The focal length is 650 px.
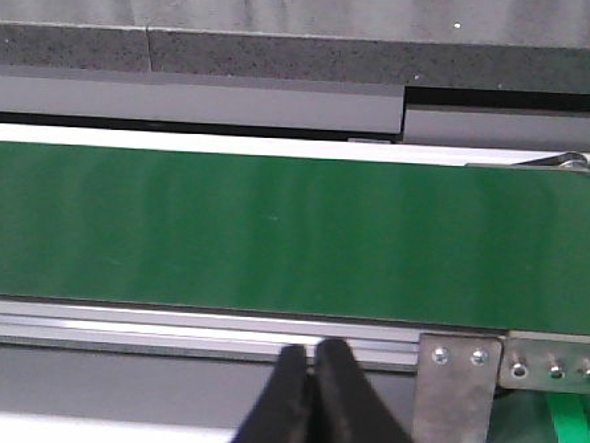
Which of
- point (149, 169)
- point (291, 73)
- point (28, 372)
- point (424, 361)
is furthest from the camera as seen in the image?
point (291, 73)

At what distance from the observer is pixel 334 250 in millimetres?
317

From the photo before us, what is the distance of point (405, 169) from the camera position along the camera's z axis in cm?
38.7

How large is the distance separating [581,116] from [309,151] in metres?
0.235

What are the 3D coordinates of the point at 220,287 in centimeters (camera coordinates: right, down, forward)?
(-3.3, 2.9, 29.2)

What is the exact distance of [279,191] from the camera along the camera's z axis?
0.365 m

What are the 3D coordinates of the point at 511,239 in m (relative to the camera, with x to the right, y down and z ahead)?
(0.108, 0.009, 0.325)

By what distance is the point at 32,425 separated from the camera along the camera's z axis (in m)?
0.315

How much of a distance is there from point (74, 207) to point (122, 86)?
0.845 feet

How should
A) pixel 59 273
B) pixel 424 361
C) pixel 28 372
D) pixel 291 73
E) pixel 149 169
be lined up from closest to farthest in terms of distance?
pixel 424 361 → pixel 59 273 → pixel 28 372 → pixel 149 169 → pixel 291 73

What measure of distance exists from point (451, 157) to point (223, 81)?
0.684ft

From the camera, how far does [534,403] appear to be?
32.4cm

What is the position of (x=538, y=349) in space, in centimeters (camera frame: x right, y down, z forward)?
(9.8, 5.2, 26.3)

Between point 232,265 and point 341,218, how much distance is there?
6.8 cm

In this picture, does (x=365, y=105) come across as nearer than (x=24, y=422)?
No

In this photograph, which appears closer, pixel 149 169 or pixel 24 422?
pixel 24 422

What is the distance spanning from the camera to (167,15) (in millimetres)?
575

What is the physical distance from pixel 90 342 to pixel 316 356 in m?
0.212

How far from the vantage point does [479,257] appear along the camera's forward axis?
0.311 metres

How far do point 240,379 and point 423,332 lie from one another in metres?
0.107

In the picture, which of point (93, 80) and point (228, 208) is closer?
point (228, 208)

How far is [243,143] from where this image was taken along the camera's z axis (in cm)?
58.1

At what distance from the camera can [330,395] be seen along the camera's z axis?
92 millimetres
